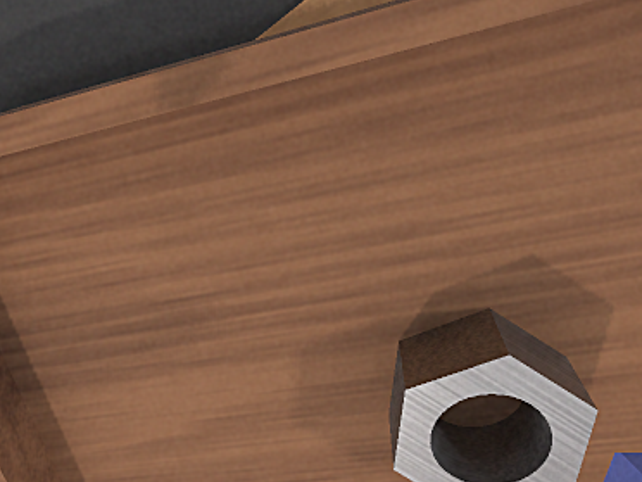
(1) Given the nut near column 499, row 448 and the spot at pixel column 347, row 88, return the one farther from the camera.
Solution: nut near column 499, row 448
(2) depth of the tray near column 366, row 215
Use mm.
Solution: 140
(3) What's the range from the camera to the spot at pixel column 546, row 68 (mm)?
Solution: 127
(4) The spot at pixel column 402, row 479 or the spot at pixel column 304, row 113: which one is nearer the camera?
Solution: spot at pixel column 304, row 113
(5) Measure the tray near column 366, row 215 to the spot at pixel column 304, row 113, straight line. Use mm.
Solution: 27
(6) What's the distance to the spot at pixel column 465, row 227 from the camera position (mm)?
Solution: 140
